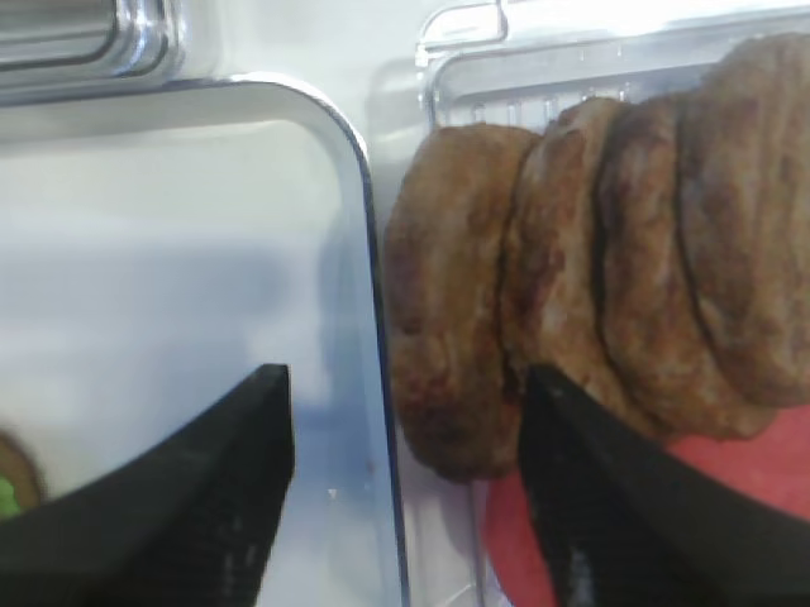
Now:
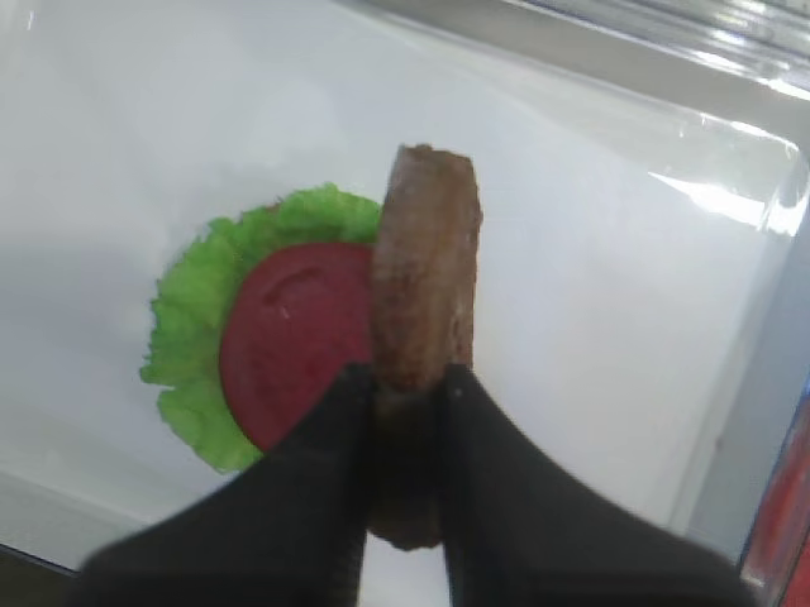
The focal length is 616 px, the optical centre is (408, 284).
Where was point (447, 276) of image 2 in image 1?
moved
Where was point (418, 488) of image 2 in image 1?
moved
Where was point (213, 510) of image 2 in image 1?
on the gripper
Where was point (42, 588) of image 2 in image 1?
out of view
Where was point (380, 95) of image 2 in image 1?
out of view
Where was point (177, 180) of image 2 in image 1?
out of view
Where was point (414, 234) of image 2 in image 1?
moved
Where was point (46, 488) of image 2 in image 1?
out of view
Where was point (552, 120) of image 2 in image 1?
[19, 206]
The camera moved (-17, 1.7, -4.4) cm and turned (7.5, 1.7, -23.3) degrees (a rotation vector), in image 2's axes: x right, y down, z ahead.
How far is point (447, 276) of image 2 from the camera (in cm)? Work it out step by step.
Match in image 1: it moved, so can't triangulate
Estimated depth ~ 10.8 cm
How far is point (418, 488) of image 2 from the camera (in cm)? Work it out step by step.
Match in image 1: it moved, so can't triangulate
Estimated depth ~ 11.4 cm
